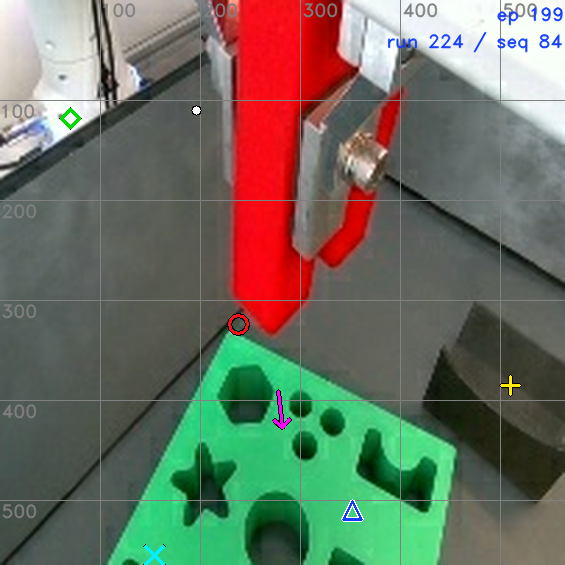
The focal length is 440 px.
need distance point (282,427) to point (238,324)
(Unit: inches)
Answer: About 5.8 in.
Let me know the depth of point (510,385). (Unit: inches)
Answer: About 18.8 in.
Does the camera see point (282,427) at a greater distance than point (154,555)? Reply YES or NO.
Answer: YES.
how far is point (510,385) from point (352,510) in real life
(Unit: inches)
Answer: About 8.9 in.
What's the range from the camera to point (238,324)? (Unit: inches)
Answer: About 20.5 in.
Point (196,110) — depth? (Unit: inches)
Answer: About 19.8 in.
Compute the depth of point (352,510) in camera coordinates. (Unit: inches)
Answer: About 14.2 in.
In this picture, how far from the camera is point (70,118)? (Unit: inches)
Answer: About 22.9 in.
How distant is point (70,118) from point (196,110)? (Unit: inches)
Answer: About 8.2 in.
